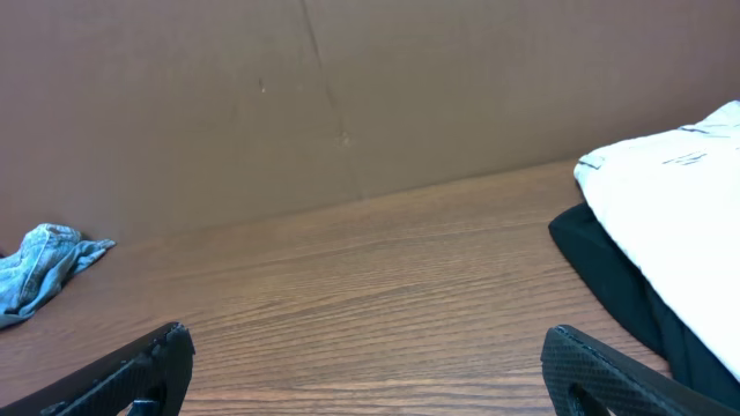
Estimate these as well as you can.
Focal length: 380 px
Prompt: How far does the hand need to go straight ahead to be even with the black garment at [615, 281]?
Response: Roughly 198 millimetres.

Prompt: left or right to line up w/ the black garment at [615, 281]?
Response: Right.

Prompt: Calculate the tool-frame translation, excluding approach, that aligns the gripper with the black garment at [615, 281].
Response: Right by 216 millimetres, down by 123 millimetres.

